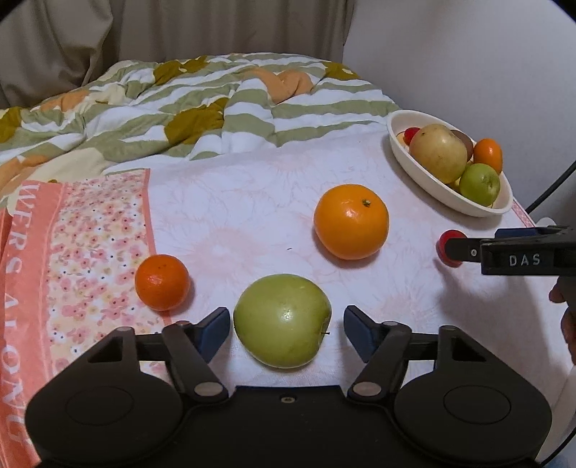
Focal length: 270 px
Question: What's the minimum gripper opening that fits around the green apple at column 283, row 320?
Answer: 5.0 centimetres

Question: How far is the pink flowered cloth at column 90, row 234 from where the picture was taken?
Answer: 18.8 centimetres

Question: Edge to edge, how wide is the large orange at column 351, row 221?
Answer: 5.7 centimetres

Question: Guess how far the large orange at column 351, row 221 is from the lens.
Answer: 17.8 centimetres

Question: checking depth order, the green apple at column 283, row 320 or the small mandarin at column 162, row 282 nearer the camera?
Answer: the green apple

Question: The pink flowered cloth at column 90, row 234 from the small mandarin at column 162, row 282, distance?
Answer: 10.9 centimetres

